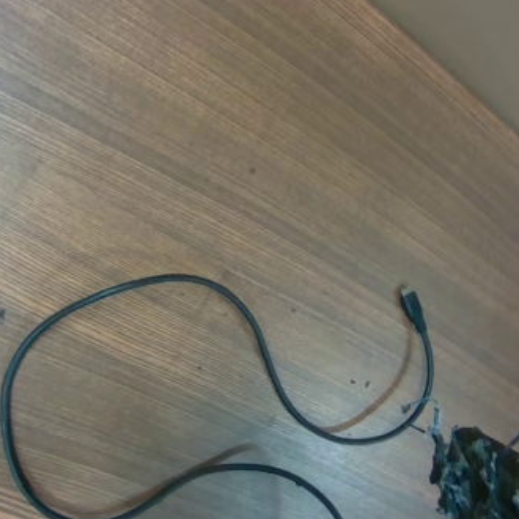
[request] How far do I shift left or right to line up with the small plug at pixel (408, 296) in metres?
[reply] 0.189 m to the right.
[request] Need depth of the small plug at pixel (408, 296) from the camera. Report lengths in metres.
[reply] Approx. 0.484 m.
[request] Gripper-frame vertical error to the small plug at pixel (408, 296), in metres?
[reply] 0.166 m down.
